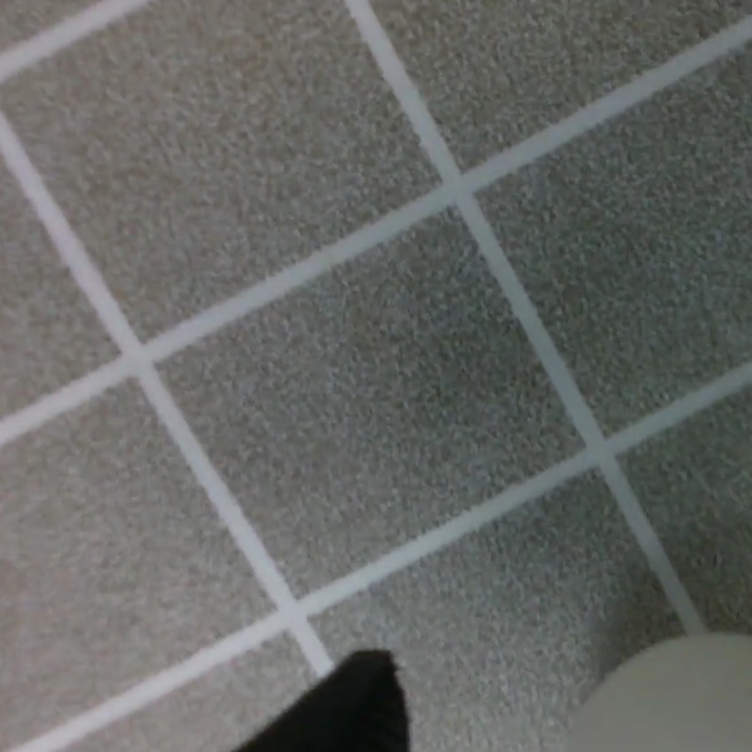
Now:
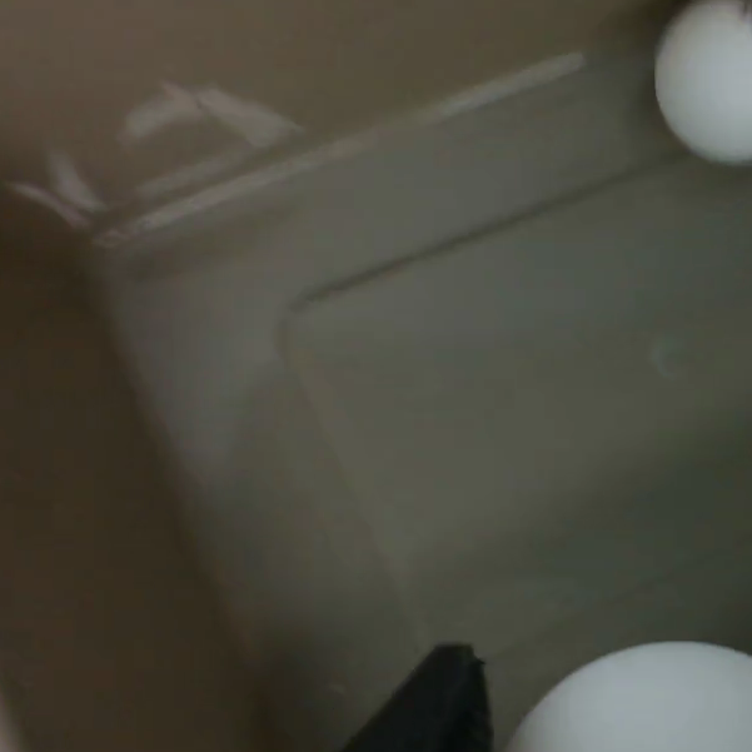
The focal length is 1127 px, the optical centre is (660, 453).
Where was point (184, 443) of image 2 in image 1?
out of view
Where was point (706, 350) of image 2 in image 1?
out of view
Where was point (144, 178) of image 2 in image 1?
out of view
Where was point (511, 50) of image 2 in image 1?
out of view
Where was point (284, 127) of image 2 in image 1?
out of view
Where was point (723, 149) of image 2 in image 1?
out of view
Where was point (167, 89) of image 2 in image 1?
out of view
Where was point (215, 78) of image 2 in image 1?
out of view
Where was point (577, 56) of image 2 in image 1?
out of view
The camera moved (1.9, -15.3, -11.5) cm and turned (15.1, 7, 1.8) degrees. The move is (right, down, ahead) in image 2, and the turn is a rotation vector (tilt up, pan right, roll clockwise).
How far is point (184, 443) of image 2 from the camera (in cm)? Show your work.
Same point in image 1: out of view, so can't triangulate
Depth: about 26.3 cm
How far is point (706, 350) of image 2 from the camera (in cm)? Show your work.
Same point in image 1: out of view, so can't triangulate
Depth: about 28.8 cm
